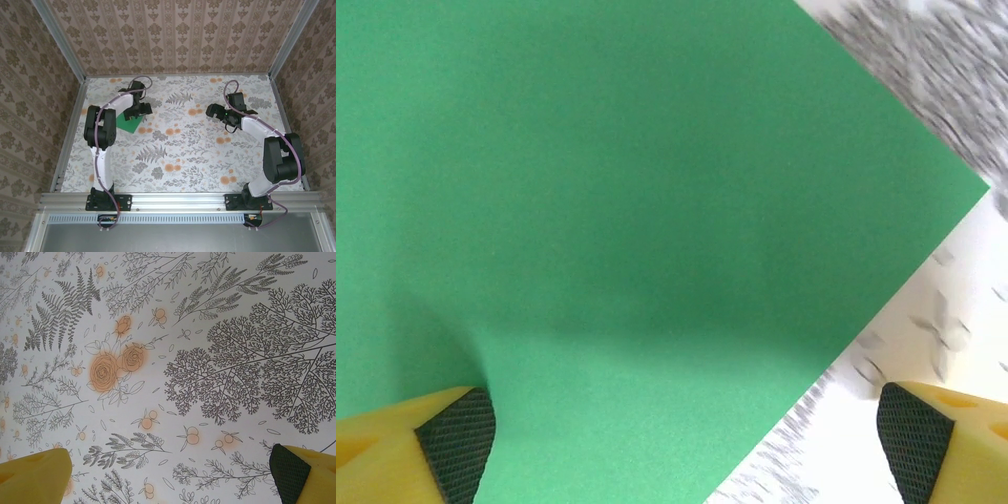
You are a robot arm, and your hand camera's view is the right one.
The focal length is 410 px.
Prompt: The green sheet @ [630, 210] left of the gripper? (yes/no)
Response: yes

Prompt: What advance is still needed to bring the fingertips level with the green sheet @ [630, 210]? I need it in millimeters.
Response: 9

